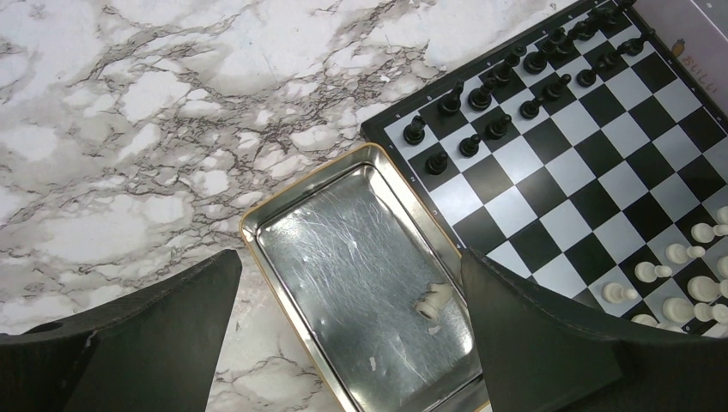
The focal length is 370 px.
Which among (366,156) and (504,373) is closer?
(504,373)

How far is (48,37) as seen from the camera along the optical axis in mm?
324

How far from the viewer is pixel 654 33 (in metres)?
0.338

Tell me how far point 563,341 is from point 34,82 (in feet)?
1.394

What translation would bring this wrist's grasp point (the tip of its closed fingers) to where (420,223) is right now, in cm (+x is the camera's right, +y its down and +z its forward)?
(4.8, -0.9, 13.8)

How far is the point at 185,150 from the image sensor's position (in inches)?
12.15

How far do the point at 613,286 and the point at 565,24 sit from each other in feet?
0.759

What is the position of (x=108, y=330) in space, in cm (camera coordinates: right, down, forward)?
(-5.1, 2.4, 7.2)

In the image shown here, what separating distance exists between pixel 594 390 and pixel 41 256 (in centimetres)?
36.7

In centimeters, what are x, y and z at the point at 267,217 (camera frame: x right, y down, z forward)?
(-7.7, 0.6, 28.6)

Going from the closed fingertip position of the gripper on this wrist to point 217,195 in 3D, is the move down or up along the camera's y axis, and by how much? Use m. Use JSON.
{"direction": "up", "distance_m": 0.031}

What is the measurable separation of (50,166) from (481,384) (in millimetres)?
383

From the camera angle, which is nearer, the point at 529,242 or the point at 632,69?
the point at 529,242

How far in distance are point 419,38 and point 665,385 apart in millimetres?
343

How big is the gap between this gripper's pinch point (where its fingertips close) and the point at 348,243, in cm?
14.8

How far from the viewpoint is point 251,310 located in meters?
0.285

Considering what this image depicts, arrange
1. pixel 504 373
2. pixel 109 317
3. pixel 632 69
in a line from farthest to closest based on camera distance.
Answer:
1. pixel 632 69
2. pixel 504 373
3. pixel 109 317

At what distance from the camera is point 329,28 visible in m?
0.339

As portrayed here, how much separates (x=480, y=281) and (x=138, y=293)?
0.335ft

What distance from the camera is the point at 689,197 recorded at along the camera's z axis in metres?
0.305

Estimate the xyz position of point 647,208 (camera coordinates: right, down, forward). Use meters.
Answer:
(0.229, -0.002, 0.301)

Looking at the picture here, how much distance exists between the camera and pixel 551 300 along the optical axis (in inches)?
3.59

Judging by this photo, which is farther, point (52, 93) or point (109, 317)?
point (52, 93)

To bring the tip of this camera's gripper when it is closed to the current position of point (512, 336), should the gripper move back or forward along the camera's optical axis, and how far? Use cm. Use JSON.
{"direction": "back", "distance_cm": 5.1}

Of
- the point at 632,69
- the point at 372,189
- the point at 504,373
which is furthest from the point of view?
the point at 632,69

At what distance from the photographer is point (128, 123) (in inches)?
12.25

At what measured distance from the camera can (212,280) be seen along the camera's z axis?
12.0 centimetres
